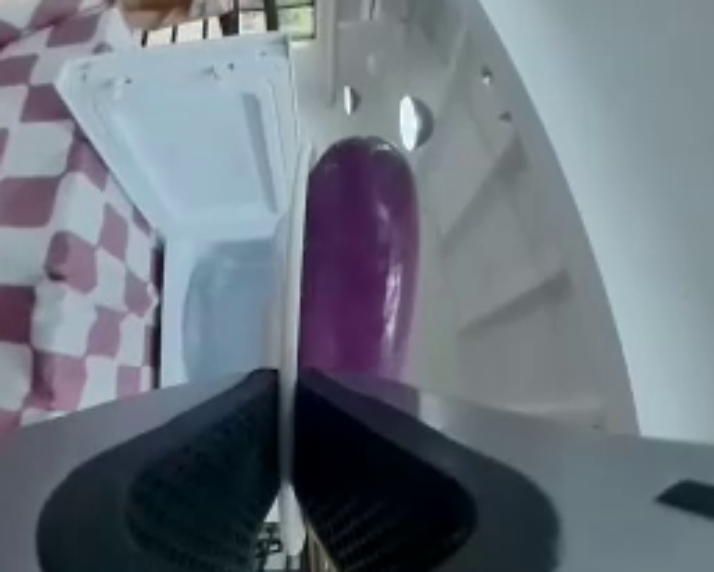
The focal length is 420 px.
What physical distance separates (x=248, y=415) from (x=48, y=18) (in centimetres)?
63.7

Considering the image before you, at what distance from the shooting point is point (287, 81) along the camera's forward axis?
1.169ft

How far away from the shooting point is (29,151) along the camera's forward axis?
14.54 inches

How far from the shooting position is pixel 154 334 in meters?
0.60

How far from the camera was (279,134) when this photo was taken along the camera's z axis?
428 millimetres

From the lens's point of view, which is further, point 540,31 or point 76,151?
point 540,31

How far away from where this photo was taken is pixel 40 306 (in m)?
0.35

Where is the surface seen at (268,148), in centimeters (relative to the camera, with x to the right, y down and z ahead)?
(-10.0, -15.4, 45.0)

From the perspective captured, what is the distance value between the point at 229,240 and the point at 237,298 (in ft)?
0.32

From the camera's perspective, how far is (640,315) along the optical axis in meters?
1.55

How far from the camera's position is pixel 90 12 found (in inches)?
16.55

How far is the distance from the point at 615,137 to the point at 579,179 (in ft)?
1.16

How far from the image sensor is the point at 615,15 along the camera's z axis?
2.03 m

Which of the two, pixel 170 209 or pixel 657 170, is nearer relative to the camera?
pixel 170 209

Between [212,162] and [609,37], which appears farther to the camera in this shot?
[609,37]

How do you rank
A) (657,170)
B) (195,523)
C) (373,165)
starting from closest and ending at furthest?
(195,523), (373,165), (657,170)

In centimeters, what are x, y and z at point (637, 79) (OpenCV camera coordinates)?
(153.3, -97.9, 188.9)

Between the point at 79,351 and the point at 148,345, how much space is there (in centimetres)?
19.9

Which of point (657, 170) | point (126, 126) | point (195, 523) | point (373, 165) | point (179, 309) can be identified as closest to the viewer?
point (195, 523)

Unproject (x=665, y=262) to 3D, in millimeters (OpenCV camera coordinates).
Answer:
(1267, -31, 1612)

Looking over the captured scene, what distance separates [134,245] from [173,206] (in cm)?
7.8

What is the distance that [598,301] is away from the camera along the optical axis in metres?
1.61

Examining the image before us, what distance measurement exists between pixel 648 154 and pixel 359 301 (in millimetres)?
2188
